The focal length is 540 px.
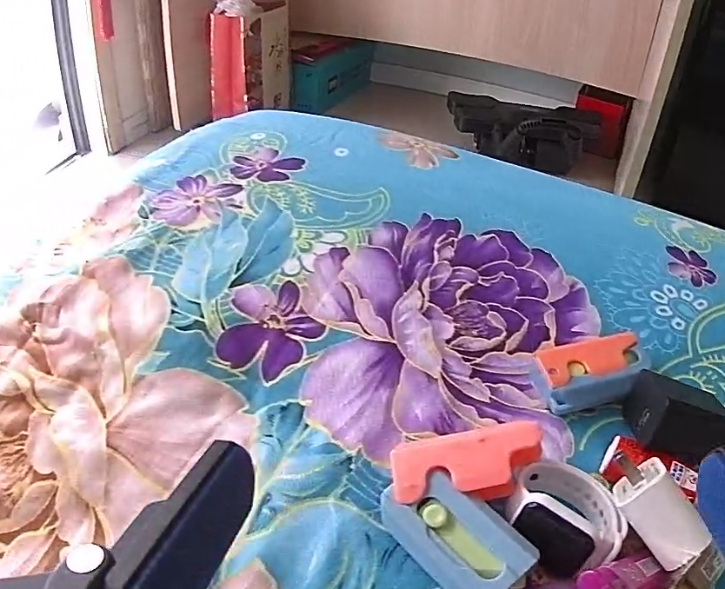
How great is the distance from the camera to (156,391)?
28.1cm

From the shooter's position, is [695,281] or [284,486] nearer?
[284,486]

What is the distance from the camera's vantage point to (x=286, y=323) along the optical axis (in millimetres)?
323

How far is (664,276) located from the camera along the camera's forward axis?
0.352m

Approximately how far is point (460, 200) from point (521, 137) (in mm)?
720

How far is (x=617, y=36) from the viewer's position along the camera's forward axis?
3.831 ft

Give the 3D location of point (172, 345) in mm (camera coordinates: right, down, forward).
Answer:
(-115, 30, 305)

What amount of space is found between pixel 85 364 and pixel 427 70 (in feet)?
5.340

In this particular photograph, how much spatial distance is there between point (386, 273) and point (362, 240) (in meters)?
0.040

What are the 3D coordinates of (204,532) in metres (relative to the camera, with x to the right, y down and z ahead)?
(-0.032, 0.044, 0.092)

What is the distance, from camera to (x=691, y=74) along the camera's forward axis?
3.278ft

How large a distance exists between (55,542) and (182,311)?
0.161m

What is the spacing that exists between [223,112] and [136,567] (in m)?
1.487

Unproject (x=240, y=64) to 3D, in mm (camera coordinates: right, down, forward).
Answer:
(-342, -591, 1287)

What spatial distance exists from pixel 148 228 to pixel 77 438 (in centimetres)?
18.1

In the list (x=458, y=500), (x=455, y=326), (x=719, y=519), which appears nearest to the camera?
(x=719, y=519)

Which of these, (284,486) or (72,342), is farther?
(72,342)

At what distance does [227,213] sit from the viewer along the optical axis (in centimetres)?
41.0

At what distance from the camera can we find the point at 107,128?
1382mm

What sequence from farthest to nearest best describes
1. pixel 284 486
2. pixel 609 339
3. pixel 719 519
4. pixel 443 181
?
pixel 443 181 > pixel 609 339 > pixel 284 486 > pixel 719 519

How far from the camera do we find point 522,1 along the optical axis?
123.3 cm

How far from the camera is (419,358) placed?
0.304 meters

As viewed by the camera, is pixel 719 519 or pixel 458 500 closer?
pixel 719 519
